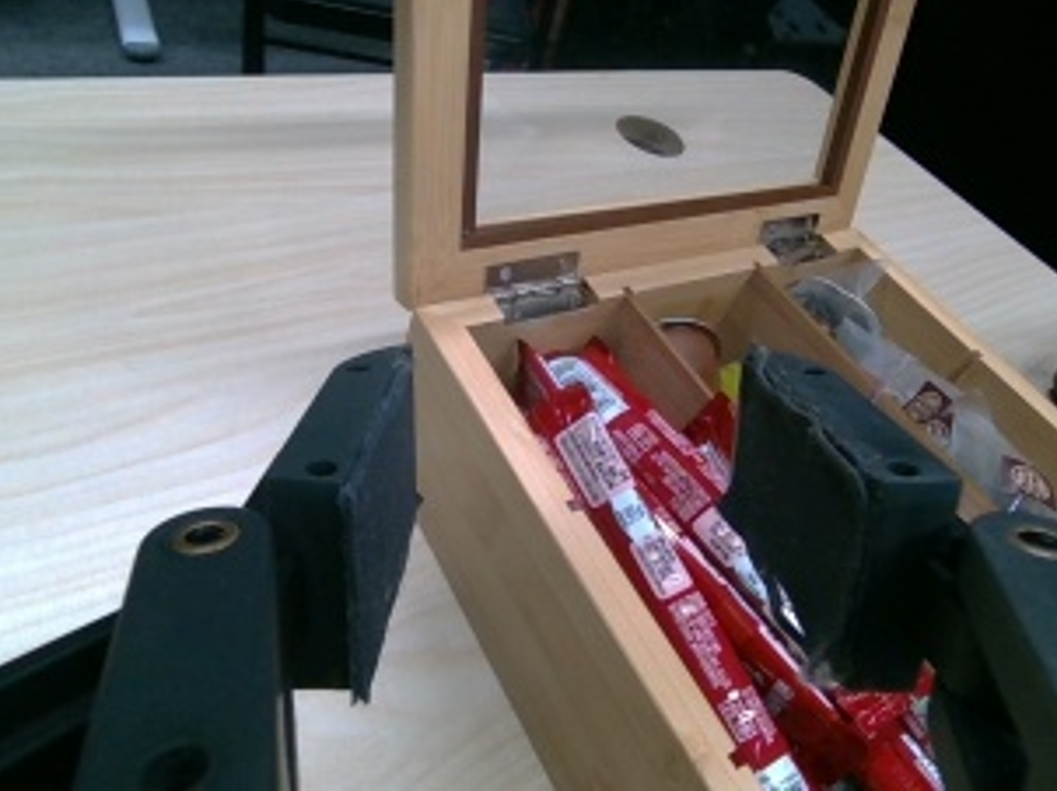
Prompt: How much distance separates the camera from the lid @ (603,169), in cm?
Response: ~26.8 centimeters

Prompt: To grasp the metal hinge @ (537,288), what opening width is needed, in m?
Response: ~0.021 meters

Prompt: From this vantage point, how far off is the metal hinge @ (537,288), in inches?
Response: ~10.2 inches

